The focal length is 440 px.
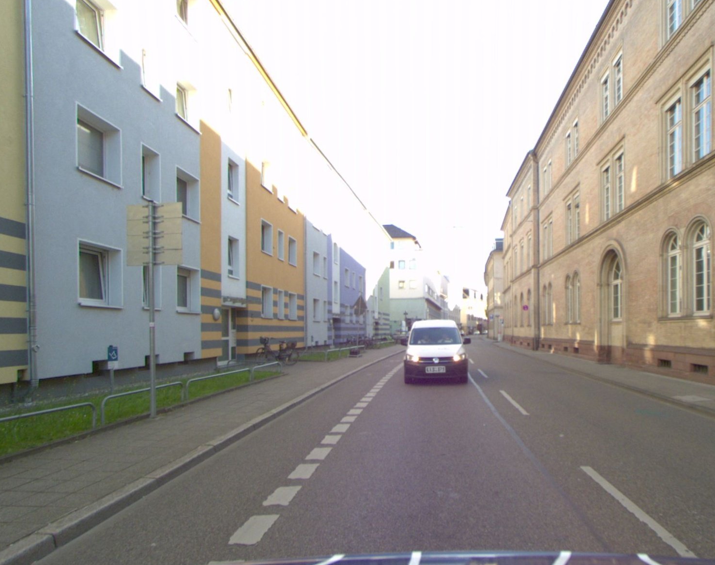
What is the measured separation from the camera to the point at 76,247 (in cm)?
1000

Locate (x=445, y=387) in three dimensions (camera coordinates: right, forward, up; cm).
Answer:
(245, 1161, -287)

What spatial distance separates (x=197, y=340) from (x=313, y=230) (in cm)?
1349

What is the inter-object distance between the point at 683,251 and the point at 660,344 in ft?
10.0

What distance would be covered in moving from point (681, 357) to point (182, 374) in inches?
570

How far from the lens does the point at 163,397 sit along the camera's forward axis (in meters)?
9.92

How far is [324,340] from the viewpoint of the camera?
90.3 feet

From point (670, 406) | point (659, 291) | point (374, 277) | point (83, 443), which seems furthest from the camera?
point (374, 277)

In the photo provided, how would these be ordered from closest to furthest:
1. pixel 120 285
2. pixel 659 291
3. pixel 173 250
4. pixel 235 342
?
pixel 173 250
pixel 120 285
pixel 659 291
pixel 235 342

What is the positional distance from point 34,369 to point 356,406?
5867 millimetres

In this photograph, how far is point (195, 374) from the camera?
46.4 feet

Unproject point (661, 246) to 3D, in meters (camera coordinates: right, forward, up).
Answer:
(9.64, 12.90, 1.17)

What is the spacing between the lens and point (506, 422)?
23.3 feet

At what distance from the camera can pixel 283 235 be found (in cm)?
2185

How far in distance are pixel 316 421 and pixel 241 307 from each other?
32.7ft

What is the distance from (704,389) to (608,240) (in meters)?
8.88

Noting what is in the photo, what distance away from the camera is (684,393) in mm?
9581

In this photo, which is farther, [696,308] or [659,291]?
[659,291]

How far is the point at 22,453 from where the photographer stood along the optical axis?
5756 millimetres

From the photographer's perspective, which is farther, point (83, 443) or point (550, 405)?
point (550, 405)

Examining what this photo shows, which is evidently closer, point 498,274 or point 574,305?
point 574,305

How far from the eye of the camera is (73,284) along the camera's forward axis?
977 cm

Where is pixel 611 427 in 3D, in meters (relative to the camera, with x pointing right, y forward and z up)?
(4.36, 6.82, -2.46)
